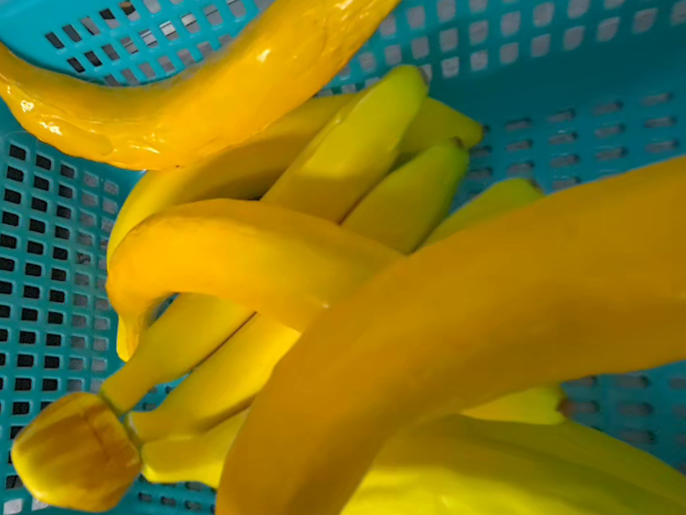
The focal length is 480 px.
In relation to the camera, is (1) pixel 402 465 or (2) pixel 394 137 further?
(2) pixel 394 137

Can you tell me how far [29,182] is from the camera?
220 millimetres

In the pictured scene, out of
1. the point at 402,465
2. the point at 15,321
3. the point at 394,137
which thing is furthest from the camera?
the point at 15,321

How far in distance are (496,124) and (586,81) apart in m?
0.034

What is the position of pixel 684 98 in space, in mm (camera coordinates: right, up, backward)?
(122, 53, -217)

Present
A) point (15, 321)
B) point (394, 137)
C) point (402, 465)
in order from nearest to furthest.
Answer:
point (402, 465) → point (394, 137) → point (15, 321)

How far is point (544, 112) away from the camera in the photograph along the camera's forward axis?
22.9cm

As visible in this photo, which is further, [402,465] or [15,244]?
[15,244]

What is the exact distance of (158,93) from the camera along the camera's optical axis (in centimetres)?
18.8

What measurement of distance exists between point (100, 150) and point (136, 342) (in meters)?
0.079

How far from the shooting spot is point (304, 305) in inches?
5.99

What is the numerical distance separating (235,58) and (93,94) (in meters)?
0.067

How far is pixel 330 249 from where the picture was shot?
151 millimetres

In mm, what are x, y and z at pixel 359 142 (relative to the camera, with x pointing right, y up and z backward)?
(4, 36, -176)

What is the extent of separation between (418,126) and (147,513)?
0.690ft

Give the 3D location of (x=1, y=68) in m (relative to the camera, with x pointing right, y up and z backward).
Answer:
(-0.141, 0.074, -0.181)

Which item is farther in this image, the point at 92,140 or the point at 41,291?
the point at 41,291

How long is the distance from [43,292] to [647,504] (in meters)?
0.246

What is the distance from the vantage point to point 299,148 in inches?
7.70

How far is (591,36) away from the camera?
0.213 meters

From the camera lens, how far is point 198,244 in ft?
0.534

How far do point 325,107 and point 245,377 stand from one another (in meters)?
0.101

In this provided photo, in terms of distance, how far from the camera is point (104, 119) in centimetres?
18.7
